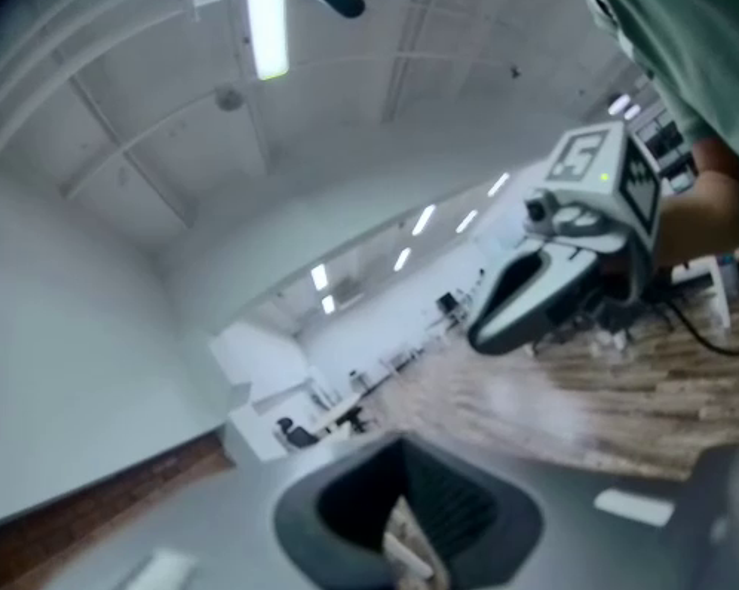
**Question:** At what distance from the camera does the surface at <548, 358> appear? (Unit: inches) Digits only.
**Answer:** 75.3

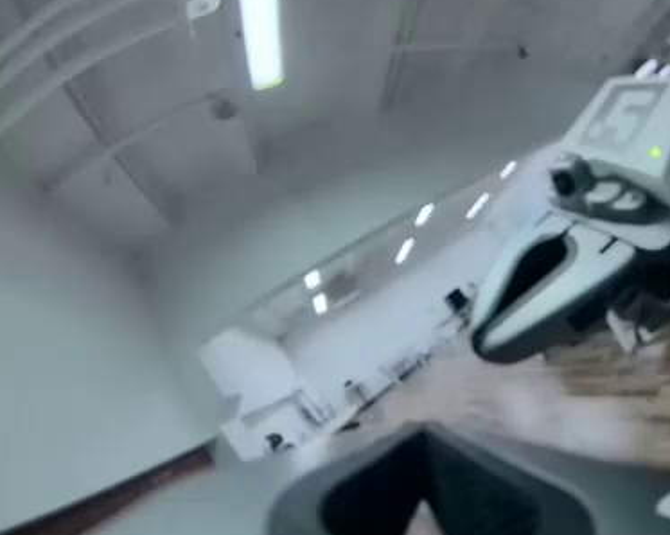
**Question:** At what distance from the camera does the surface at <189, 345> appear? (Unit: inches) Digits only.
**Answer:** 83.7

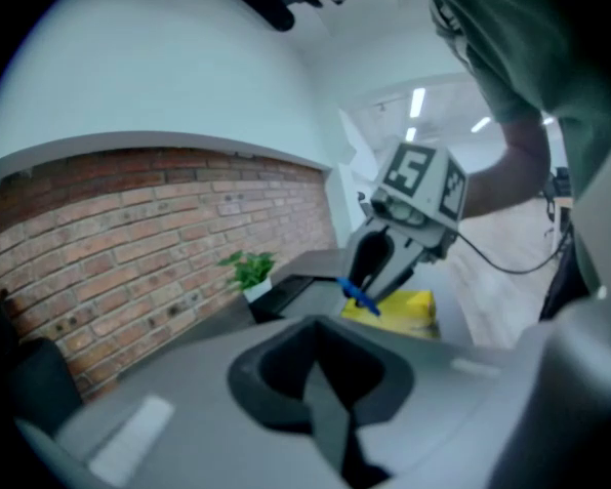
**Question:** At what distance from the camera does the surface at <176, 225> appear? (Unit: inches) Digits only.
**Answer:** 18.8

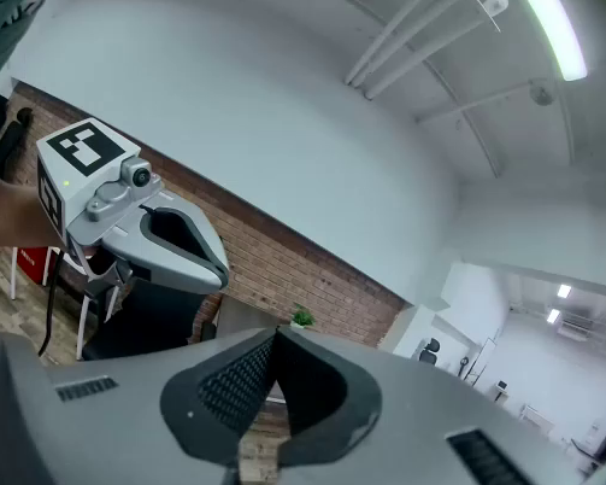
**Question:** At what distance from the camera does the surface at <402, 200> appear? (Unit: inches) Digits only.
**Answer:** 63.6

